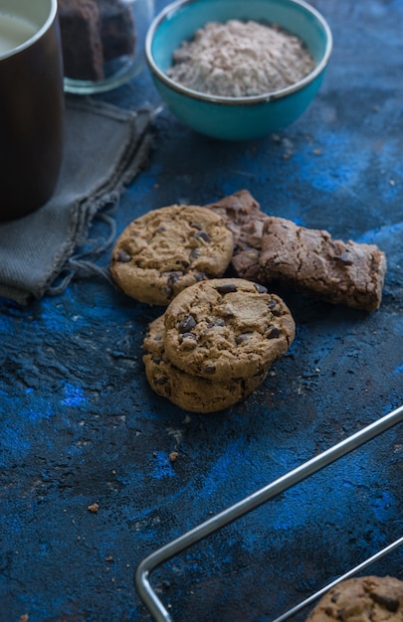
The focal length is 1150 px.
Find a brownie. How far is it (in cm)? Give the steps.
Pixel: (322, 264)
Edges: (262, 241), (382, 286)
Size in the image = sqrt((382 - 262)^2 + (286 - 241)^2) = 128 px
Real size ≈ 6.9 cm
Depth = focal length * real size / size in the image = 1150 * 6.9 / 128 = 62.0 cm
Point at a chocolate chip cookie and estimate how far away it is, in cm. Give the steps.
Pixel: (227, 329)
Edges: (166, 333), (294, 325)
Size in the image = sqrt((294 - 166)^2 + (333 - 325)^2) = 128 px
Real size ≈ 6.5 cm
Depth = focal length * real size / size in the image = 1150 * 6.5 / 128 = 58.4 cm
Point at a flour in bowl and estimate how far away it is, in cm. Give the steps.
Pixel: (240, 60)
Edges: (173, 62), (311, 58)
Size in the image = sqrt((311 - 173)^2 + (62 - 58)^2) = 138 px
Real size ≈ 8.3 cm
Depth = focal length * real size / size in the image = 1150 * 8.3 / 138 = 69.2 cm
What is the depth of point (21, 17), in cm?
62.7
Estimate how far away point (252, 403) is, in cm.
59.4
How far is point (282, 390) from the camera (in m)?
0.60
